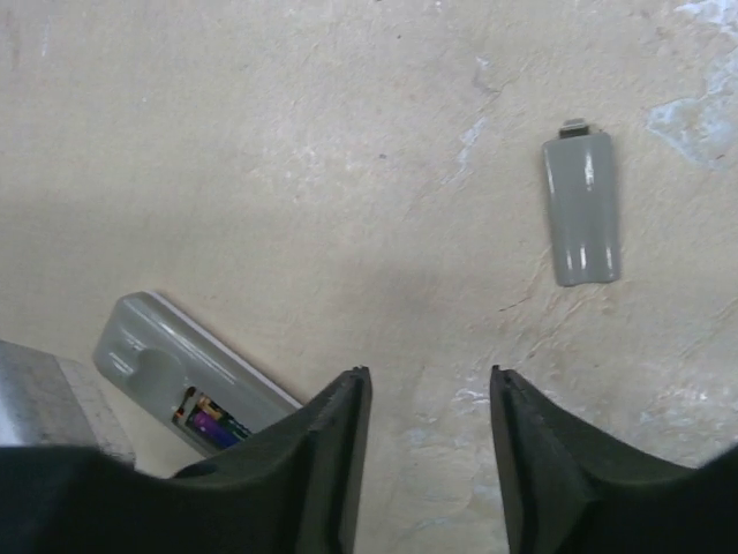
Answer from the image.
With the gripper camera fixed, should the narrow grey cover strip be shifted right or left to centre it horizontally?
left
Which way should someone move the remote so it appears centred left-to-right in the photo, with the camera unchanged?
right
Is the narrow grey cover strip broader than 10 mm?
yes
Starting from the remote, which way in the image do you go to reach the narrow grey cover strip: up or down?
up
